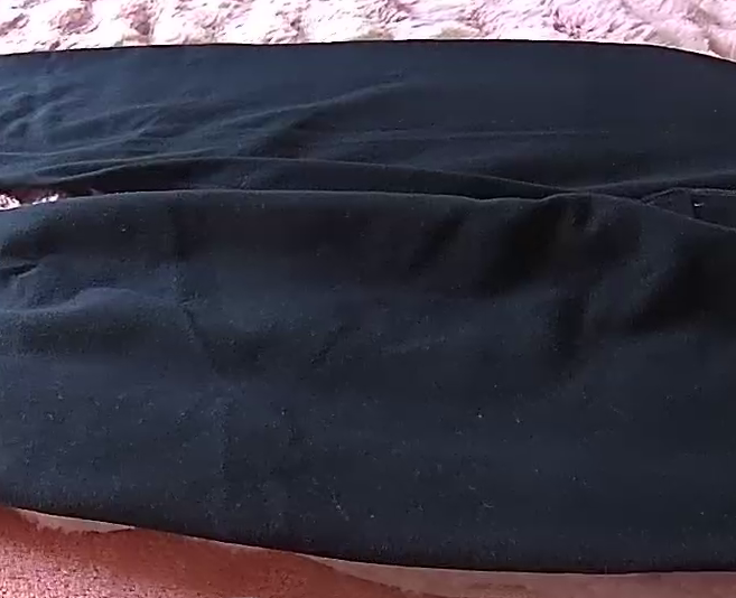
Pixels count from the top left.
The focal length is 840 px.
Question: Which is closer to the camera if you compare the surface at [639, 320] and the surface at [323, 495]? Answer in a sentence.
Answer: Between the surface at [639, 320] and the surface at [323, 495], the one closer to the camera is the surface at [323, 495].

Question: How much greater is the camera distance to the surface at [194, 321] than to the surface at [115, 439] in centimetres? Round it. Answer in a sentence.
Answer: Relative to the surface at [115, 439], the surface at [194, 321] is further back by 5 centimetres.

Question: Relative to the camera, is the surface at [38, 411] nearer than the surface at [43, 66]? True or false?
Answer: True.

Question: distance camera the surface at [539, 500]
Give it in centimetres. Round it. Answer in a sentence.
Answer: Along the camera's viewing axis, the surface at [539, 500] is 28 centimetres out.

